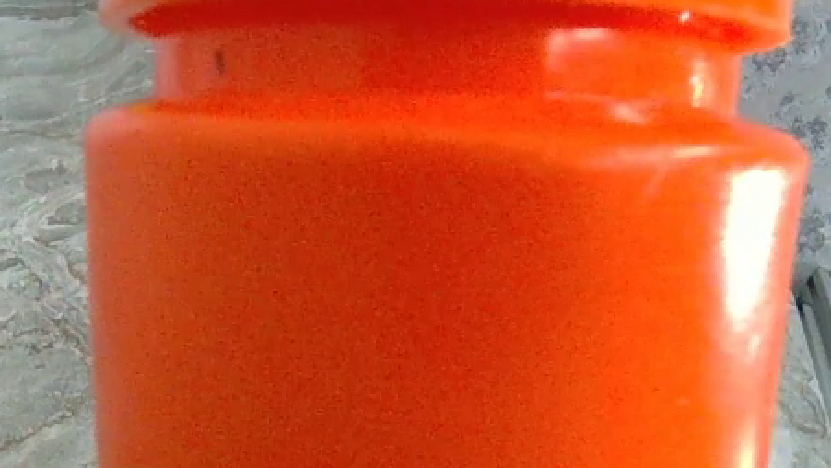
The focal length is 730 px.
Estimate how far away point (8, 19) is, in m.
0.569
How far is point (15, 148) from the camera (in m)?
0.447
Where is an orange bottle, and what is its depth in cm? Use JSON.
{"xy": [444, 223], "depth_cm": 4.4}
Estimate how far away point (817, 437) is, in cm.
45.8
